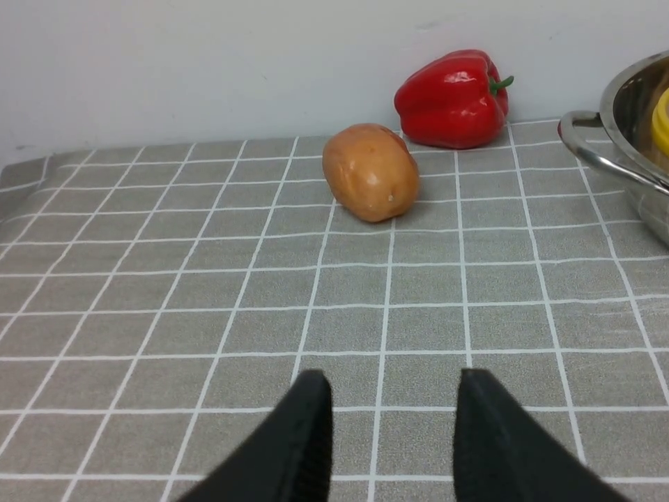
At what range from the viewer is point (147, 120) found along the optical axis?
586 mm

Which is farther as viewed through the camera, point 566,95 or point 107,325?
point 566,95

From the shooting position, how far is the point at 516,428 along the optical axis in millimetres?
90

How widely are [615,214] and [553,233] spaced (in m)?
0.048

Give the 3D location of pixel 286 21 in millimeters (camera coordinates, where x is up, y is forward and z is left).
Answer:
(186, 520, 39)

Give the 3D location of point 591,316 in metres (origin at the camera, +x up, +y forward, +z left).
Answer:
(-0.037, 0.345, -0.145)

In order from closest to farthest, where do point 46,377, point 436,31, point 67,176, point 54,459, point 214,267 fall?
point 54,459
point 46,377
point 214,267
point 436,31
point 67,176

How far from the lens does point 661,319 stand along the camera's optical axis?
33.5 centimetres

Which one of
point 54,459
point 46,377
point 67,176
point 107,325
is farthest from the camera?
point 67,176

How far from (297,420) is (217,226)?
38.7 centimetres

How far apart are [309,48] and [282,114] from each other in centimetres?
6.6

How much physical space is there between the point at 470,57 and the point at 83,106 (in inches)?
13.48

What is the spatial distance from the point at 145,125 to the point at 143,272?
0.677ft

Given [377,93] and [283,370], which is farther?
[377,93]

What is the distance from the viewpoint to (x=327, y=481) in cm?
10.6

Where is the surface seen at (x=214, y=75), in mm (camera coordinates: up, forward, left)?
(151, 554, 102)

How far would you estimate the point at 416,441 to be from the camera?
0.295 meters

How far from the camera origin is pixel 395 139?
0.435 meters

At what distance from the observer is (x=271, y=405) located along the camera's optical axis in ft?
1.066

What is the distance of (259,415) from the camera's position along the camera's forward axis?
321 millimetres

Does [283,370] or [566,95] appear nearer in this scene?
[283,370]

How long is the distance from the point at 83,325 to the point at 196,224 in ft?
0.374

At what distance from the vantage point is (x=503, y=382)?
316 millimetres
